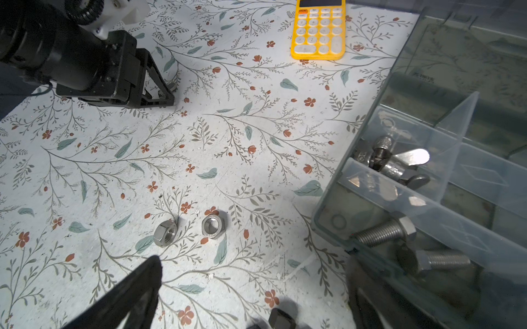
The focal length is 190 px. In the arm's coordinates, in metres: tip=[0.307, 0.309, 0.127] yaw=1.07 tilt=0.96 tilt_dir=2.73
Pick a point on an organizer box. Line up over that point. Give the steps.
Organizer box: at (336, 205)
Spot straight below the gripper: (265, 265)
Error right in the image ≈ 0.083 m
Error up in the image ≈ 0.055 m
Image right, in the arm's axes = (cos(yaw), sin(yaw)) = (cos(1.07), sin(1.07)) = (0.480, 0.877)
Image up, in the arm's axes = (-sin(yaw), cos(yaw)) = (-0.877, 0.480)
Move = error right * image right + error up * image up = 0.083 * (0.480, 0.877) + 0.055 * (-0.877, 0.480) = (-0.008, 0.099) m
Goal = tip + move = (0.307, 0.309) + (-0.008, 0.099) = (0.299, 0.408) m
Length of the move = sqrt((-0.008)^2 + 0.099^2) = 0.099 m
Lined up before the move (within 0.02 m)? 0.099 >= 0.02, so no
